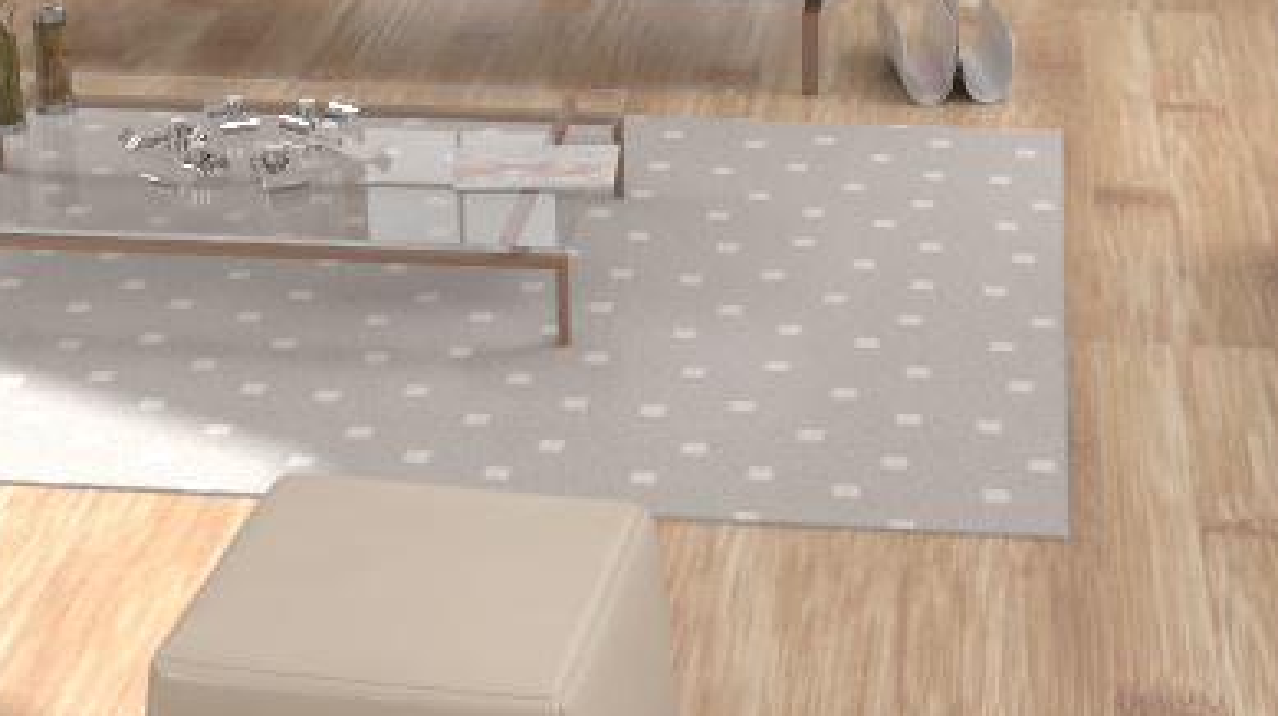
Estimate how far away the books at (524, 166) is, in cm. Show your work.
Edges: (452, 167), (616, 169)
Physical size ≈ 27.3 cm
Apparent size = √((616 - 452)² + (169 - 167)²) = 164 px
Focal length ≈ 2910 px
Depth = focal length × physical size / apparent size = 2910 × 27.3 / 164 = 484.4 cm
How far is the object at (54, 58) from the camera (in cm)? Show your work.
Edges: (48, 3), (54, 113)
Physical size ≈ 19.4 cm
Apparent size = √((54 - 48)² + (113 - 3)²) = 110 px
Depth = focal length × physical size / apparent size = 2910 × 19.4 / 110 = 513.2 cm
